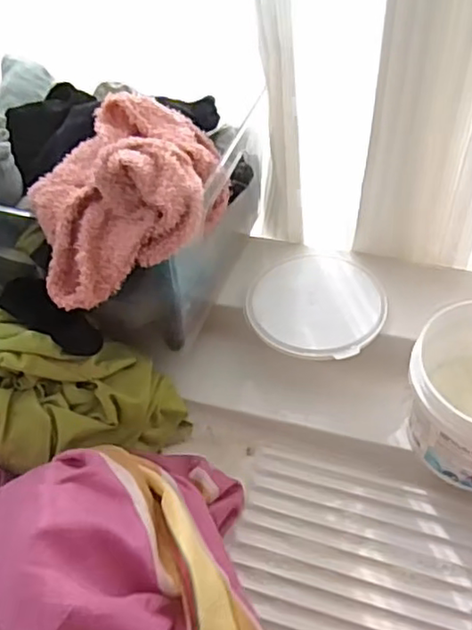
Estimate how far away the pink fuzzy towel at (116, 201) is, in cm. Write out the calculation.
Edges: (205, 133), (50, 298)
Physical size ≈ 17.1 cm
Size in pixels = √((205 - 50)² + (298 - 133)²) = 226 px
Focal length ≈ 640 px
Distance = focal length · physical size / size in pixels = 640 · 17.1 / 226 = 48.4 cm
